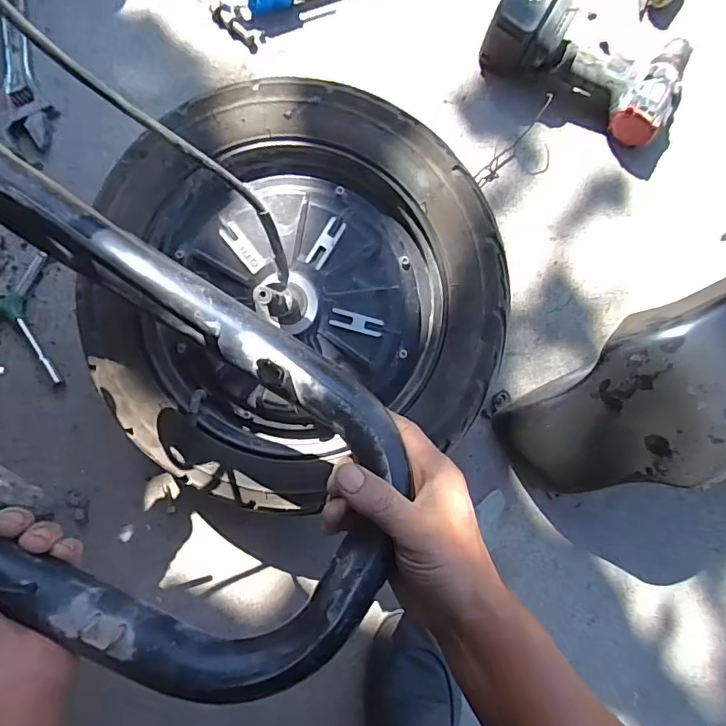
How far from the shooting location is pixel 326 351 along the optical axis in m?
0.431

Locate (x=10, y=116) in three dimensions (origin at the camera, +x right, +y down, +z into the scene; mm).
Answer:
(-373, -260, 586)

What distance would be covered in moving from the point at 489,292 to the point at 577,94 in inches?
15.69

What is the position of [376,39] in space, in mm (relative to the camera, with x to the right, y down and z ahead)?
(21, -397, 642)

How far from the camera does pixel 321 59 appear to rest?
633mm

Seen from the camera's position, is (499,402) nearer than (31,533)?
No

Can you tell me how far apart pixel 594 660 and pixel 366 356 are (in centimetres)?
45.0

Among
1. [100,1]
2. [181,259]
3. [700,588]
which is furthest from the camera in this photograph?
[100,1]

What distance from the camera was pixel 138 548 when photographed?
0.537 m

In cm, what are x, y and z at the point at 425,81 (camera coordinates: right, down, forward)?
(8.1, -34.8, 63.7)

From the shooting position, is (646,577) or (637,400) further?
(646,577)

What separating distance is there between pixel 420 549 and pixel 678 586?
461mm

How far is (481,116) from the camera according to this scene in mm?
631

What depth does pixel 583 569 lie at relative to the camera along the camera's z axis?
1.779ft

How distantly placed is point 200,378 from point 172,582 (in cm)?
24.0

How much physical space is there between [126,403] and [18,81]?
410mm

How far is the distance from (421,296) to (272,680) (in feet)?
1.031

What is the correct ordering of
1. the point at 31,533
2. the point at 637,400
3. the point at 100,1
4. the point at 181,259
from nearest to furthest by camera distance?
the point at 31,533 < the point at 637,400 < the point at 181,259 < the point at 100,1

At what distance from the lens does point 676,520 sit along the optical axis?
550mm

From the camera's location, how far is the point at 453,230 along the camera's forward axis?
418mm

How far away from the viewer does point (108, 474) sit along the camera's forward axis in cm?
54.6

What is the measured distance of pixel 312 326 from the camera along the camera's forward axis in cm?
42.6

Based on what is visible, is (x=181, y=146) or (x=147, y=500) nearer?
(x=181, y=146)
